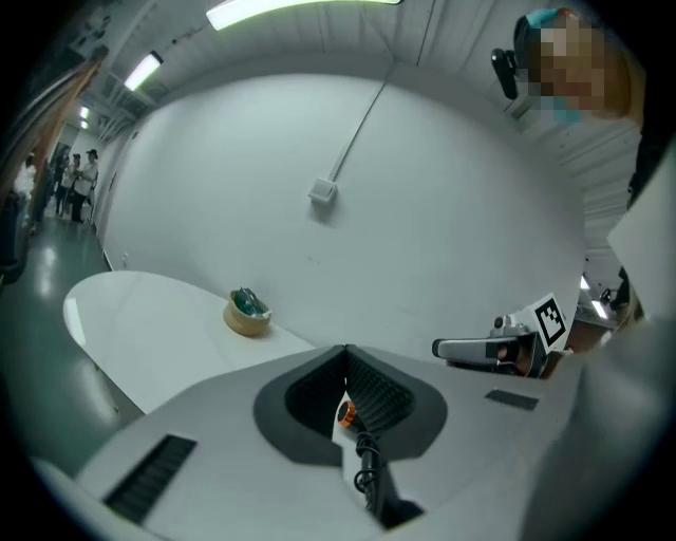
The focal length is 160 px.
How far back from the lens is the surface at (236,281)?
Around 0.661m.

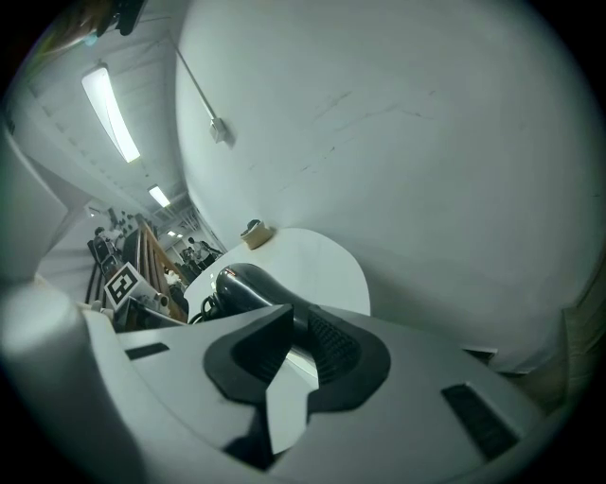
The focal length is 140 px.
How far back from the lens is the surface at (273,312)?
Around 0.091m.

